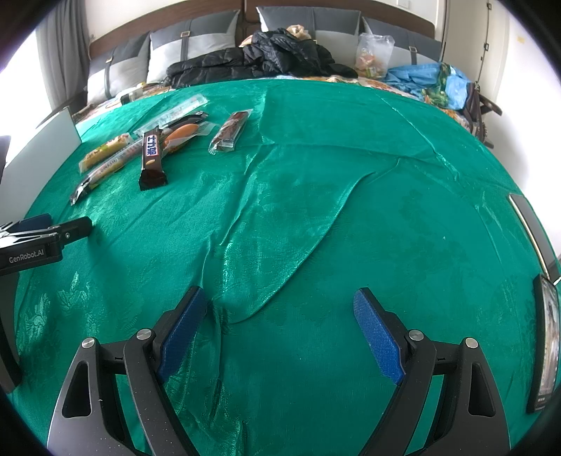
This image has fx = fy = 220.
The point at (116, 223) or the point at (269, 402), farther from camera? point at (116, 223)
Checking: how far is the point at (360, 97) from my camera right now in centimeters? 34.7
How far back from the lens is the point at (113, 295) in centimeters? 11.1
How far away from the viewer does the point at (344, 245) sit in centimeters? 13.6
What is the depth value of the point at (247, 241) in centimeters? 13.9
